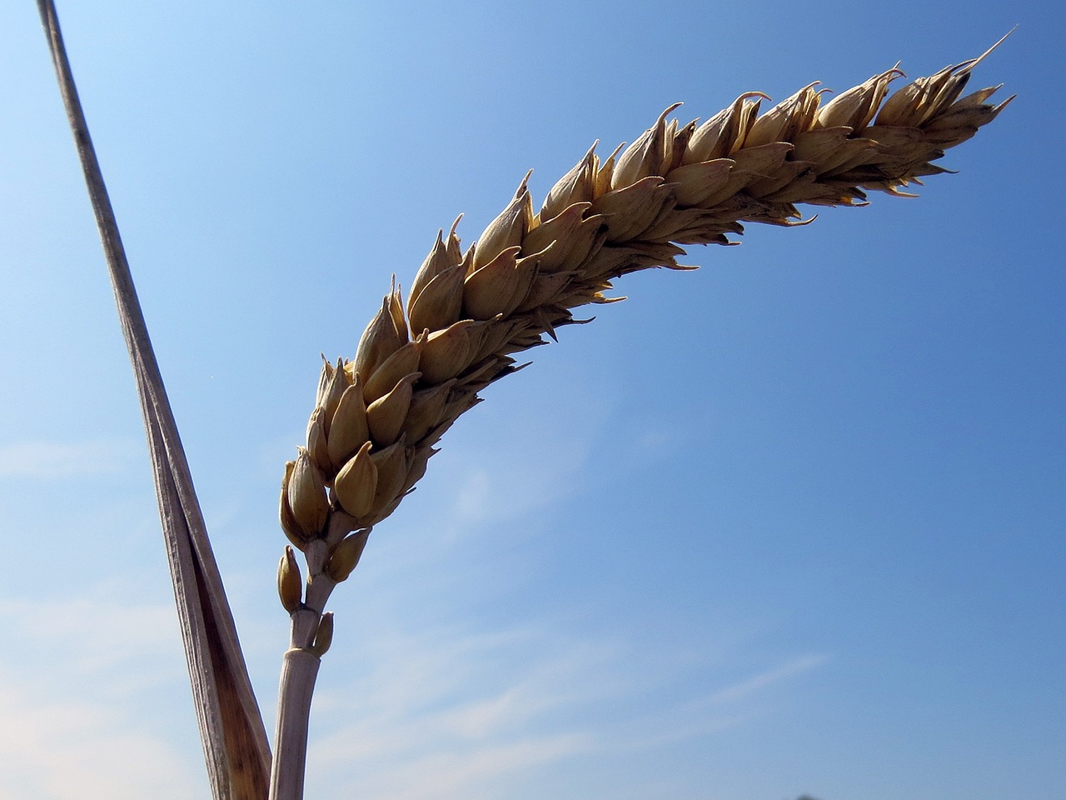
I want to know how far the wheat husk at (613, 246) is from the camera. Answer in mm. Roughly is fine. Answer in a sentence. From where the picture was taken, the wheat husk at (613, 246) is about 119 mm away.
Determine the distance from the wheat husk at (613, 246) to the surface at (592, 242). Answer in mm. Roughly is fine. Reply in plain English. Straight-line distance, the wheat husk at (613, 246) to the surface at (592, 242): 4 mm.
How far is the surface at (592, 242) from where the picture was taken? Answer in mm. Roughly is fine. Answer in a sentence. The depth at the surface at (592, 242) is 116 mm.
